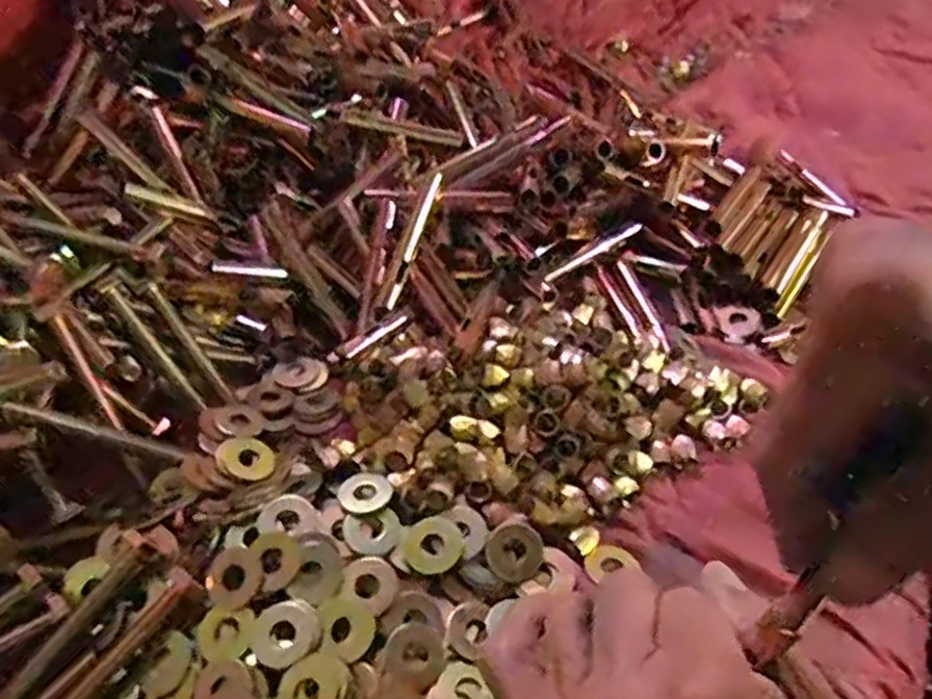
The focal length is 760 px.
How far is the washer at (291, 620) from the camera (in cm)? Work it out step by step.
Endpoints: (251, 633), (320, 633)
Physical size ~ 2.7 cm
Apparent size = 320 - 251 = 69 px
Depth = focal length * physical size / apparent size = 760 * 2.7 / 69 = 29.7 cm
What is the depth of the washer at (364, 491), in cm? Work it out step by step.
Endpoints: (336, 493), (393, 493)
Physical size ~ 2.6 cm
Apparent size = 393 - 336 = 57 px
Depth = focal length * physical size / apparent size = 760 * 2.6 / 57 = 34.7 cm
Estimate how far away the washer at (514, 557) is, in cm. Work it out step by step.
Endpoints: (514, 522), (514, 585)
Physical size ~ 2.7 cm
Apparent size = 585 - 522 = 63 px
Depth = focal length * physical size / apparent size = 760 * 2.7 / 63 = 32.6 cm
